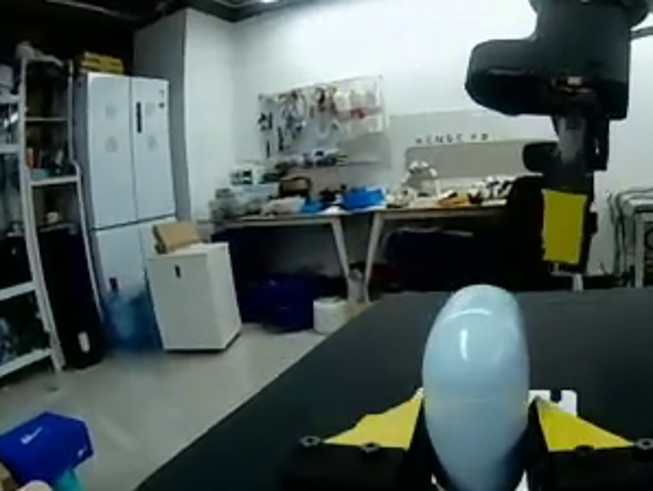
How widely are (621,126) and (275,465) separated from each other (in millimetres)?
3003

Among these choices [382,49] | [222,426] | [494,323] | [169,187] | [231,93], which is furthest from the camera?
[231,93]

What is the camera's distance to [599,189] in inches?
102.12

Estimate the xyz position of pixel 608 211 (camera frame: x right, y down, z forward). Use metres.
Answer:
(1.791, -0.217, 2.571)

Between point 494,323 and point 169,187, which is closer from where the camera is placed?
point 494,323

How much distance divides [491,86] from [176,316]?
9.135ft

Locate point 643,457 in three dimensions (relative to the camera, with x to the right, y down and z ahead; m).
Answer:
(0.055, 0.041, 0.064)

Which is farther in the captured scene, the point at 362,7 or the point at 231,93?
the point at 231,93

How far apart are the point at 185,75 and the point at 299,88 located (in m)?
0.985

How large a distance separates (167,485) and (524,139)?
9.998ft

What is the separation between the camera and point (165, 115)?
11.563ft

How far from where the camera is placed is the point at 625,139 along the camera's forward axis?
2.462 metres

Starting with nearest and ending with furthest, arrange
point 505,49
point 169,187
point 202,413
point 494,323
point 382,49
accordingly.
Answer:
point 494,323
point 505,49
point 202,413
point 382,49
point 169,187

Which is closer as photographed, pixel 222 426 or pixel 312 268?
pixel 222 426

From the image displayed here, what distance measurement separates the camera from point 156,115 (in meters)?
3.444

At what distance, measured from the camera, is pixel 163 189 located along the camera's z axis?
139.08 inches

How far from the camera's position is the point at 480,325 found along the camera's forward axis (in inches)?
3.93

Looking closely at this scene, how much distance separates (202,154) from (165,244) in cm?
118.0

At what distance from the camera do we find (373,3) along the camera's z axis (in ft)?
10.855

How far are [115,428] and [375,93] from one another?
9.196ft

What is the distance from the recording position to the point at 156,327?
2.997 m

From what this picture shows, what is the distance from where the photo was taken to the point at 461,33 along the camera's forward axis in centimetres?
299.3

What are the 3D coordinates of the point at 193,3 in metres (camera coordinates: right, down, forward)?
(-1.311, -2.006, 3.550)
